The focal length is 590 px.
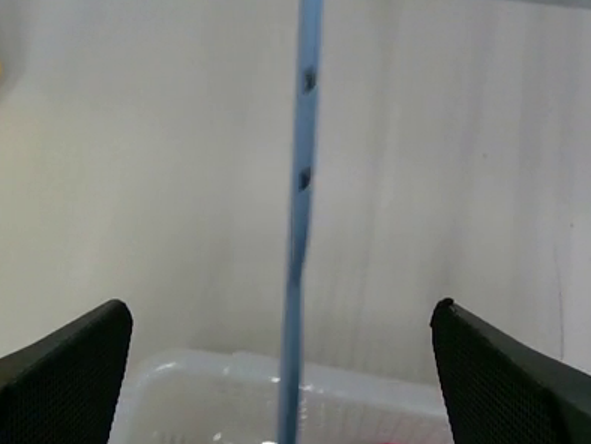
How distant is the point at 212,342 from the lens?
1.452 feet

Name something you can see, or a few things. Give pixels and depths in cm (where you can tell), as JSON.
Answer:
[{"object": "blue hanger", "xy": [303, 179]}, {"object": "basket", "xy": [207, 404], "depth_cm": 37.7}]

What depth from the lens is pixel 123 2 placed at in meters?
0.58

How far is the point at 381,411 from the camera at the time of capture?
33.1 cm

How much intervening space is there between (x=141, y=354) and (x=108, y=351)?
32.6cm

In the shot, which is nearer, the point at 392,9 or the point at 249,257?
the point at 249,257

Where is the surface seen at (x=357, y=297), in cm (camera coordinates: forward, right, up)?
(45.2, 4.7, -5.8)

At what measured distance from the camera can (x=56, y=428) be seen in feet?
0.33

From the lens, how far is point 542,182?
48.3cm

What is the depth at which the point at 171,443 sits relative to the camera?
0.38 meters

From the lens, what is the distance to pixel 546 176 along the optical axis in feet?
1.59

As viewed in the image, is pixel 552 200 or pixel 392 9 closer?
pixel 552 200

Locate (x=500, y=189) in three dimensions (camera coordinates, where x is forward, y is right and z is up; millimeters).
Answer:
(482, 166, 27)

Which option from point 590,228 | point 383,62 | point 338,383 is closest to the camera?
point 338,383

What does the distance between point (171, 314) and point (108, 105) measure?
0.21 m

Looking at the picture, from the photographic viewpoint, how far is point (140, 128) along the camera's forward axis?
0.52 meters

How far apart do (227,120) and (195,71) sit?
63mm

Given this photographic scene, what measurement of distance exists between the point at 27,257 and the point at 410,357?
12.49 inches
